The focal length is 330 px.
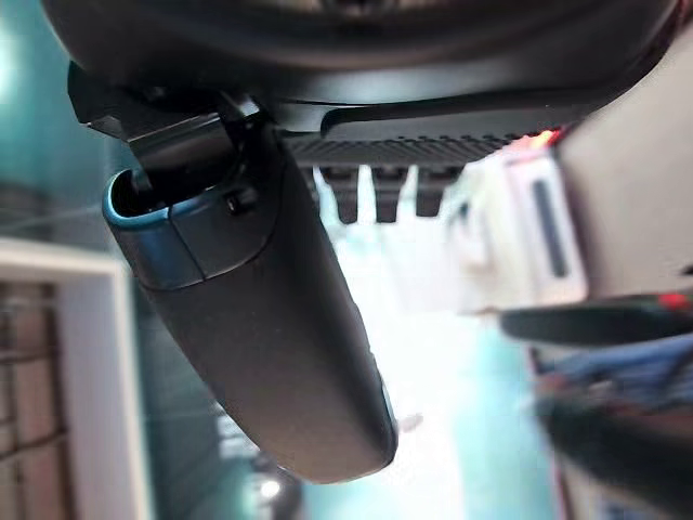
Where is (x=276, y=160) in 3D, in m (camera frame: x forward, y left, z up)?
(0.057, 0.012, 0.019)

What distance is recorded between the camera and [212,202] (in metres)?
0.052

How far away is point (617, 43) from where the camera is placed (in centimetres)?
4.5

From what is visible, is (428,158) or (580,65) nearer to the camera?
(580,65)

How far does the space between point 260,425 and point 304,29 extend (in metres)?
0.076

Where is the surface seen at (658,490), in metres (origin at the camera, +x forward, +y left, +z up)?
(0.141, -0.139, -0.098)

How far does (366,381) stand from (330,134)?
0.055 meters

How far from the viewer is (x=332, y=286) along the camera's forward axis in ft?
0.219

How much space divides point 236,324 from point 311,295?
15mm

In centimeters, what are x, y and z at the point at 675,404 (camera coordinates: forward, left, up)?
(19.2, -19.8, -8.0)

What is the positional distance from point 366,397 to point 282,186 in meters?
0.052

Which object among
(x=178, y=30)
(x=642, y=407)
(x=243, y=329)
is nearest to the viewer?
(x=178, y=30)

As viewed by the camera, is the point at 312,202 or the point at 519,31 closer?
the point at 519,31

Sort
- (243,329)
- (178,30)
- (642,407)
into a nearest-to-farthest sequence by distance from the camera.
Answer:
(178,30) → (243,329) → (642,407)

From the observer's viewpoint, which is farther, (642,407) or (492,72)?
(642,407)

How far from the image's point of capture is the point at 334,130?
0.063 m

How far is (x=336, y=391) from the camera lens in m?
0.072

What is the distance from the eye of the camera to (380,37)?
0.043m

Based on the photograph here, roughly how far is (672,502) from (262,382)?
18.7cm

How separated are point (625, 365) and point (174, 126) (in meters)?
0.340

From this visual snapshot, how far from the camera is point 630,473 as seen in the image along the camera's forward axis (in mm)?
150

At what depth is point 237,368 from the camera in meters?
0.066

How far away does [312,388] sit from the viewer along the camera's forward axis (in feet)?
0.233
